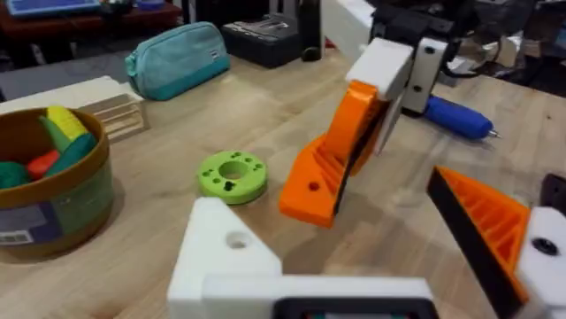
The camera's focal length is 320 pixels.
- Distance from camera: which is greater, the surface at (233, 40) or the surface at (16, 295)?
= surface at (233, 40)
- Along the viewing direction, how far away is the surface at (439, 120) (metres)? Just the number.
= 0.579
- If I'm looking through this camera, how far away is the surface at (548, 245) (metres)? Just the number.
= 0.106
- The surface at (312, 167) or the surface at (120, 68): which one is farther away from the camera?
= surface at (120, 68)
